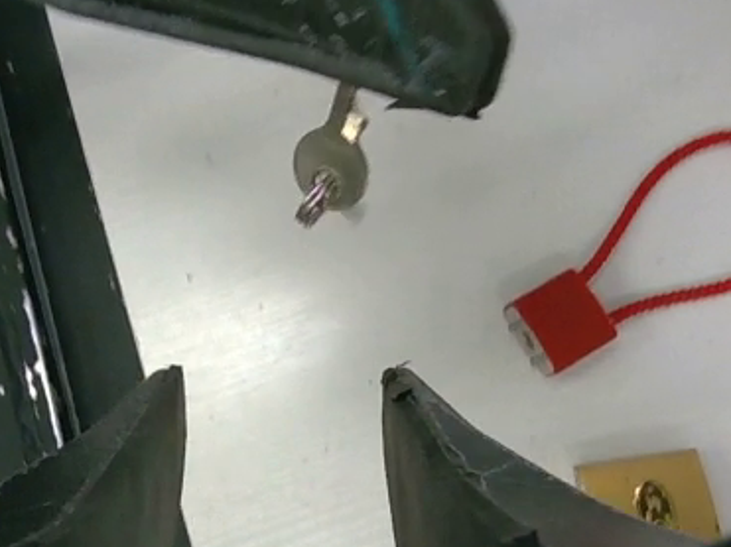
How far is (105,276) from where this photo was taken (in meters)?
0.359

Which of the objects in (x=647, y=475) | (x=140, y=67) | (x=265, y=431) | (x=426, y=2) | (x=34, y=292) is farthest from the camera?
(x=140, y=67)

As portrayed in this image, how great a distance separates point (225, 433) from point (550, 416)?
0.138m

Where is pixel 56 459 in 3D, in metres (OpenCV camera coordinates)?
(-0.039, 0.024, 0.094)

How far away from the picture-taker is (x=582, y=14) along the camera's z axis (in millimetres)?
363

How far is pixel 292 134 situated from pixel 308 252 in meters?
0.059

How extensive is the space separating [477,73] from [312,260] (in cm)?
24.0

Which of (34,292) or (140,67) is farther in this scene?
(140,67)

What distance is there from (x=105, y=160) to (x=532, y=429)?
9.28 inches

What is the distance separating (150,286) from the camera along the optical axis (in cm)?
35.3

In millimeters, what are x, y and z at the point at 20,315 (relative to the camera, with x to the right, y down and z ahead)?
(-165, 20, 353)

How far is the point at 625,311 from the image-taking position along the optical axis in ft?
1.056

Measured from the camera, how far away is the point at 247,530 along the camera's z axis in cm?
32.1

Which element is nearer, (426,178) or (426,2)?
(426,2)

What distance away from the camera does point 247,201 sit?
1.174 ft

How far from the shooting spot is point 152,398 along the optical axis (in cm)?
11.9

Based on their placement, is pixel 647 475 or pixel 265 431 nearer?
pixel 647 475

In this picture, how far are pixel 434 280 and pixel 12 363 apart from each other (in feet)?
0.656

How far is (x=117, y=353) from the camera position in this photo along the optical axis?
13.73 inches

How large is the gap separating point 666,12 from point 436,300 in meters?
0.166

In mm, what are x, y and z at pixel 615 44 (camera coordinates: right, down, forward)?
(111, -102, 357)

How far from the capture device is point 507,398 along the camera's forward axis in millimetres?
324

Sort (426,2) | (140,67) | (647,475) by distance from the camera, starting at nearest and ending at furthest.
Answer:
(426,2) < (647,475) < (140,67)
